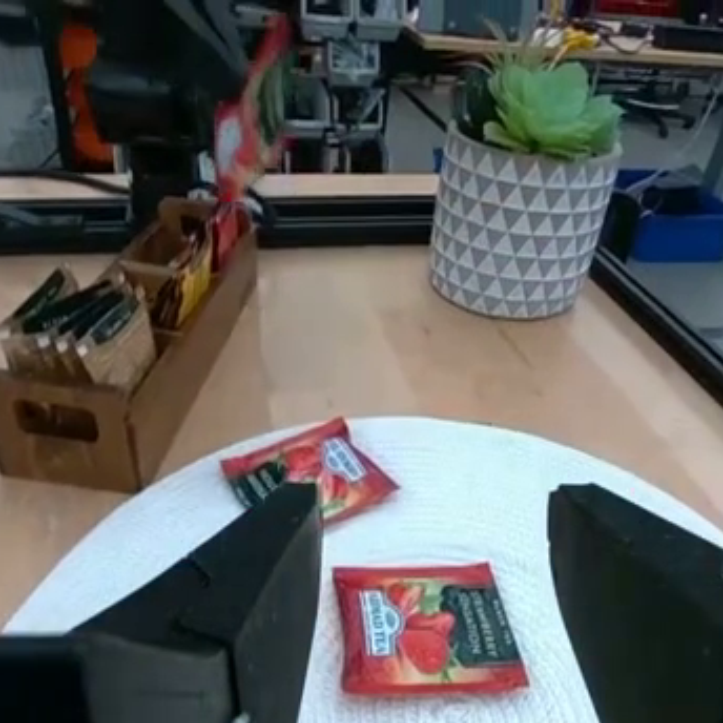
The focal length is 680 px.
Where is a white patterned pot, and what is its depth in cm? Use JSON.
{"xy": [522, 202], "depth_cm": 46.8}
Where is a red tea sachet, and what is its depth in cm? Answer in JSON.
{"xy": [429, 639], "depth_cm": 28.4}
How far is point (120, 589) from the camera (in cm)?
29.8
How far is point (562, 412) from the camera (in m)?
0.433
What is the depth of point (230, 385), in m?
0.430
